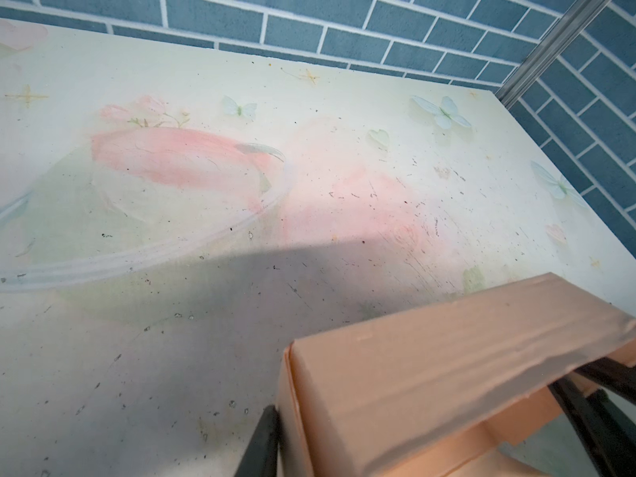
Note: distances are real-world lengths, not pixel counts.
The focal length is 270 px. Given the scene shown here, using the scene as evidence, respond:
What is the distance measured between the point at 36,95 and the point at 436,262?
1.382 feet

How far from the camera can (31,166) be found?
20.2 centimetres

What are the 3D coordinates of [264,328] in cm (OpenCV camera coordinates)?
(-4.2, 6.7, 20.3)

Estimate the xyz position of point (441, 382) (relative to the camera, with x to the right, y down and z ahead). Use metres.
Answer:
(0.035, 0.038, 0.076)

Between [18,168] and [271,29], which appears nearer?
[18,168]

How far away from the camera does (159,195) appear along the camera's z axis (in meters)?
0.227

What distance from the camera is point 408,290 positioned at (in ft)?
0.897

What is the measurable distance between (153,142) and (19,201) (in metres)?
0.109

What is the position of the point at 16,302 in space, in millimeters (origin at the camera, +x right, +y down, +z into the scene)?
(-192, 38, 156)

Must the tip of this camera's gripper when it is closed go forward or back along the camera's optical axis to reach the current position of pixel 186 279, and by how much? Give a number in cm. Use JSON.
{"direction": "forward", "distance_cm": 10.9}

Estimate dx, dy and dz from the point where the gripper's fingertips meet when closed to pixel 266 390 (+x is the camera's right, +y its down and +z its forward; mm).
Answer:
(-31, 45, 91)

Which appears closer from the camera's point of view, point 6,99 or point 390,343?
point 390,343

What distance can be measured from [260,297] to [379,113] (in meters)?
0.337

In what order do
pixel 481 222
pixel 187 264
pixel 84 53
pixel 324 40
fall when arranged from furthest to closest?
pixel 324 40, pixel 481 222, pixel 84 53, pixel 187 264

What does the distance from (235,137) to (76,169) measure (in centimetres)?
14.5

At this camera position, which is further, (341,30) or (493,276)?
(341,30)

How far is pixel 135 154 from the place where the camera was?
0.240 m

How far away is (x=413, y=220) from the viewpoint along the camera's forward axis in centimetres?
32.9

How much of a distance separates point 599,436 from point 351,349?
117 millimetres

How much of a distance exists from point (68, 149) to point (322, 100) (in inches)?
11.71

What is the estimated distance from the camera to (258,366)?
0.617ft

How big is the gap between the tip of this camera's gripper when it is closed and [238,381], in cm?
10.7

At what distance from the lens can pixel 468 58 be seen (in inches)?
23.04

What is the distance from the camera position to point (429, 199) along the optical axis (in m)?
0.361

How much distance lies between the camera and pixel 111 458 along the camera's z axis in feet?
0.450

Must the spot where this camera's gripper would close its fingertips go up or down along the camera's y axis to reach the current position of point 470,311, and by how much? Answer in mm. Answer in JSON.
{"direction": "up", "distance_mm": 31}

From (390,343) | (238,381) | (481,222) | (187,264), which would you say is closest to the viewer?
(390,343)
